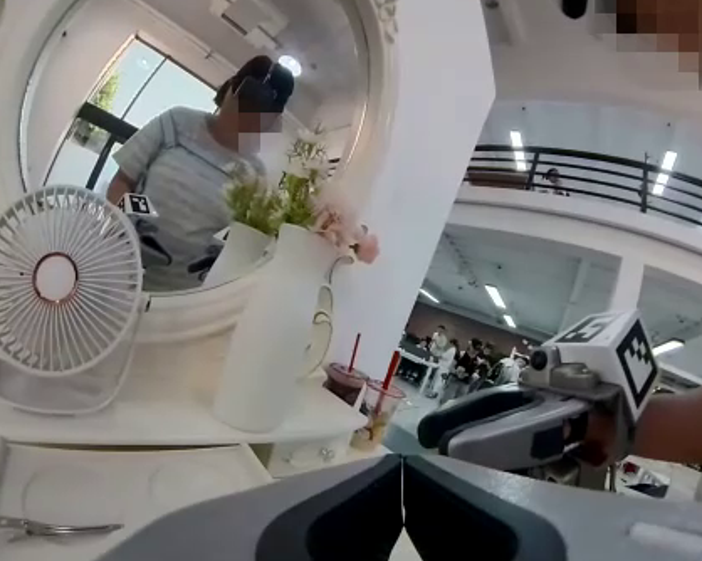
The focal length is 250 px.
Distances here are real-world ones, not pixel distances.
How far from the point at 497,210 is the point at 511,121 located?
64.39 inches

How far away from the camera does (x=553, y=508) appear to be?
0.03m

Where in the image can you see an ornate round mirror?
[185, 94]

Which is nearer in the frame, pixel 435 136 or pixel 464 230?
pixel 435 136

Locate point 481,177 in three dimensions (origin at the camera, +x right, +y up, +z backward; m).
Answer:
(1.610, 1.399, -2.978)

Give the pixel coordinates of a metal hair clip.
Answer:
[52,529]

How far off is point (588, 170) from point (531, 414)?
3.47 metres

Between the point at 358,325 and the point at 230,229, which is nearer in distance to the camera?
the point at 230,229

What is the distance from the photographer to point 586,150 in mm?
2144

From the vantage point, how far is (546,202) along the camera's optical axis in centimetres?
208.4

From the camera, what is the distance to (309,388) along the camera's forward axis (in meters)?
0.46

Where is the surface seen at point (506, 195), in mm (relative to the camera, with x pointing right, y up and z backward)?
(1622, 985, -2425)

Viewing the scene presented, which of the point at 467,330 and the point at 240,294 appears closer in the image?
the point at 240,294

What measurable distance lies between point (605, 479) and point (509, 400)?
9.8cm

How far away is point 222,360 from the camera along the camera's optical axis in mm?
328

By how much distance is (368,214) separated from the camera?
51.0 centimetres

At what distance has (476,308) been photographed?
15.566ft

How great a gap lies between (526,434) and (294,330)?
0.25m

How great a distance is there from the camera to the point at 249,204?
1.384 ft
